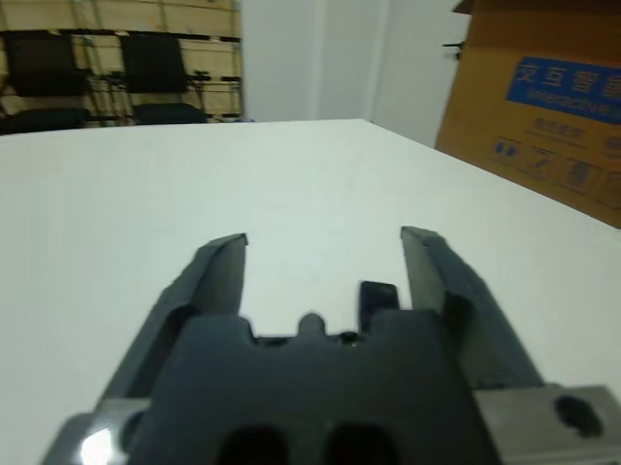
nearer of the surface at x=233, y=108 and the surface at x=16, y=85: The surface at x=16, y=85.
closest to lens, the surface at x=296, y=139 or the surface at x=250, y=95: The surface at x=296, y=139.
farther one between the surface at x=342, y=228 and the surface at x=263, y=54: The surface at x=263, y=54.
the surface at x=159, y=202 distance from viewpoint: 0.31 m.
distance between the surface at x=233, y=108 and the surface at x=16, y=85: 1.56 m.
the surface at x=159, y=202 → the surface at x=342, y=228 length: 0.20 m.
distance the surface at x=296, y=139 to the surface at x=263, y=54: 2.36 m.
